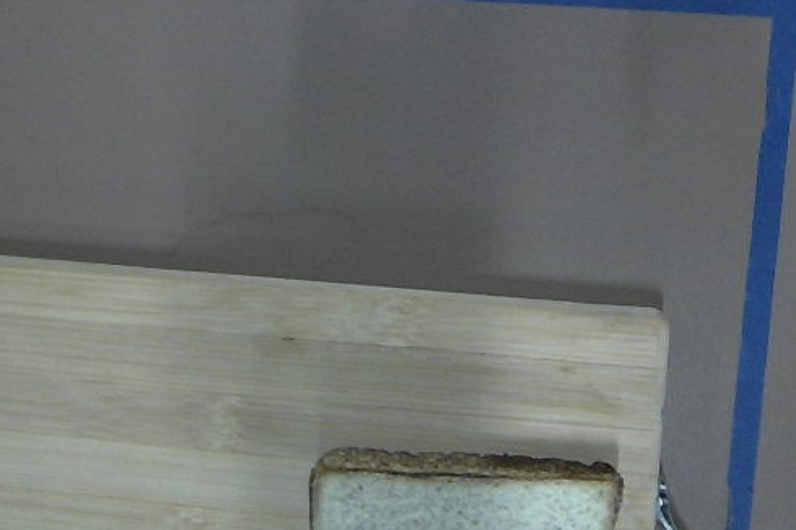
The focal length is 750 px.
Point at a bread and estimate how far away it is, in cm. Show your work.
Position in the image: (371, 498)
Endpoints: (311, 498), (619, 498)
Size in the image = 619 - 311 = 308 px
True size: about 10.8 cm
Distance from the camera = focal length * true size / size in the image = 750 * 10.8 / 308 = 26.3 cm
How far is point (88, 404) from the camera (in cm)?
28.7
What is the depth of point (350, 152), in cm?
29.1
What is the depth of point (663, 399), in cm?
27.0
